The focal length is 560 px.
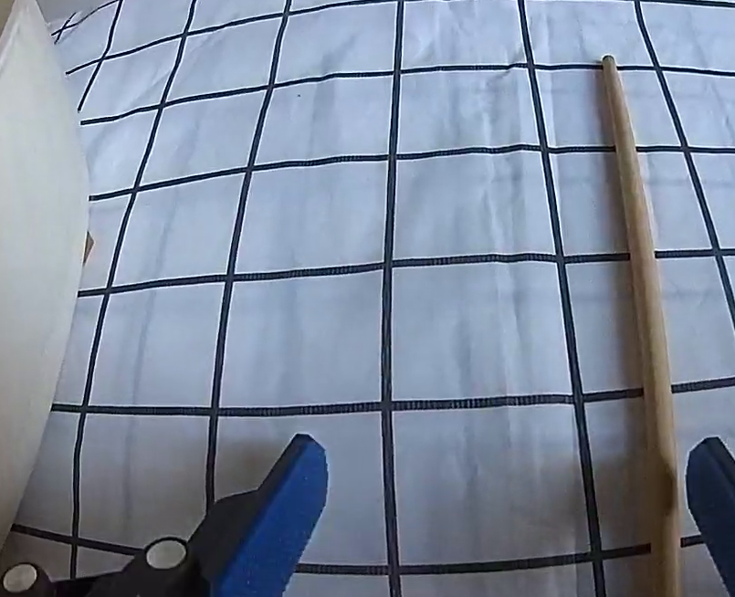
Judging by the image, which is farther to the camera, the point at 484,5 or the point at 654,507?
the point at 484,5

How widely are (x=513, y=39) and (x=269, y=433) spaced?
15.4 cm

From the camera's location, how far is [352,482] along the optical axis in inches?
5.00

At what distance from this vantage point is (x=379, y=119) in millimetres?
175

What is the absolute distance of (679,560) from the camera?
0.10 m

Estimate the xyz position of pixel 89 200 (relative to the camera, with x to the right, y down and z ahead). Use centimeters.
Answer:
(-10.6, -3.5, 18.8)

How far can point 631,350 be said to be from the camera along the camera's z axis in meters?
0.13

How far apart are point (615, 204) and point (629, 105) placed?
42mm

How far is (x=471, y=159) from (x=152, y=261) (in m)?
0.10

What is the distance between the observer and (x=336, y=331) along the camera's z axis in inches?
5.70

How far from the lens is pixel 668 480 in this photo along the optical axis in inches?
4.31

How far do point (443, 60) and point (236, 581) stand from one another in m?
0.17

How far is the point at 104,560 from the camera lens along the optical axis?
13.0 centimetres

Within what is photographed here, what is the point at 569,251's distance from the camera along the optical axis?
0.14m

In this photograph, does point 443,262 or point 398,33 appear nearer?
point 443,262

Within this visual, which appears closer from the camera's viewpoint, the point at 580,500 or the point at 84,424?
the point at 580,500

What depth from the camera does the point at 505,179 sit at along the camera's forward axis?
0.511 feet

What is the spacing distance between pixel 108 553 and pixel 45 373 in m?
0.05

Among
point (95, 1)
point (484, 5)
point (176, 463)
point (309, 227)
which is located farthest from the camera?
point (95, 1)

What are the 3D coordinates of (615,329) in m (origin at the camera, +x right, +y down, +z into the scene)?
(0.062, 0.008, 0.130)

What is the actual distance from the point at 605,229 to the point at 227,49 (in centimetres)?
15.9

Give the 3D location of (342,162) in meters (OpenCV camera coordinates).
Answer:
(-0.009, -0.042, 0.170)

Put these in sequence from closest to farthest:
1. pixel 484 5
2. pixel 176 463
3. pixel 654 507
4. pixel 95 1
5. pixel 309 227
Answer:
pixel 654 507, pixel 176 463, pixel 309 227, pixel 484 5, pixel 95 1
